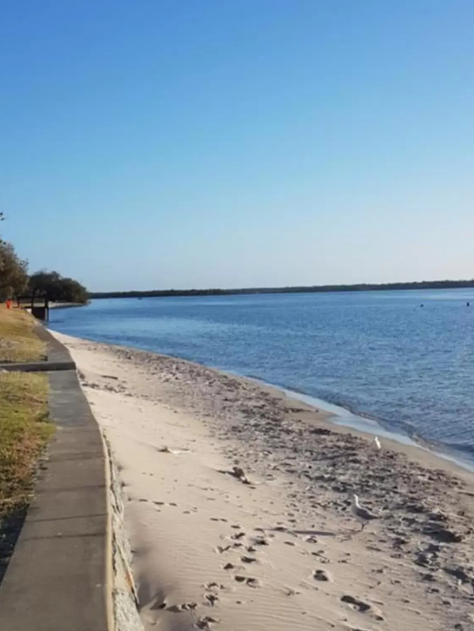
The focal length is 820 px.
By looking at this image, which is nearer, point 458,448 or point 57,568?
point 57,568

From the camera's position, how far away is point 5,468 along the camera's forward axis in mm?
8242

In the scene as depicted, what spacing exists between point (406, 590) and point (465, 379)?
2202 centimetres

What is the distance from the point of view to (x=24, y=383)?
1591 cm

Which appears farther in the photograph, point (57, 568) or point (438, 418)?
point (438, 418)

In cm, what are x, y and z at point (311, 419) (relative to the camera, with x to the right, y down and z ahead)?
(180, 251, 1963)

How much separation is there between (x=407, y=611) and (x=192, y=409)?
13737mm

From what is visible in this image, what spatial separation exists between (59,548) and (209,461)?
24.3ft

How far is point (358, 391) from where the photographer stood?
2655 cm

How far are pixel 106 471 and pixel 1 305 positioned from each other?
64.0 m

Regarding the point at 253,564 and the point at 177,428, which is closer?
the point at 253,564

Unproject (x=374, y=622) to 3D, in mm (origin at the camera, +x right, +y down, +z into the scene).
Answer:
(1114, 2478, 6592)

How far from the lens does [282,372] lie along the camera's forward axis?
112ft

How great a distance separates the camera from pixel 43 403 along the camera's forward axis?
43.7 ft

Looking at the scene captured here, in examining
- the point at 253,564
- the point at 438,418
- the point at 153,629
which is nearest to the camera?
the point at 153,629

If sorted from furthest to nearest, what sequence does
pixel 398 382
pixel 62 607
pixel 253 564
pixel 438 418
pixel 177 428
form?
pixel 398 382
pixel 438 418
pixel 177 428
pixel 253 564
pixel 62 607

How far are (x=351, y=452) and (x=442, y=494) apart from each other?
3.15m

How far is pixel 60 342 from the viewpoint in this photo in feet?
109

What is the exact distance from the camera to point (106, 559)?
18.2 feet

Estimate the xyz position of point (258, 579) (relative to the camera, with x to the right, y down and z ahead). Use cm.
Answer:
(20, 233, 725)

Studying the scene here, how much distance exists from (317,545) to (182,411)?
11.1 meters

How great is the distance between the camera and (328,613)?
6646 millimetres

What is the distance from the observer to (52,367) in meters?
20.4
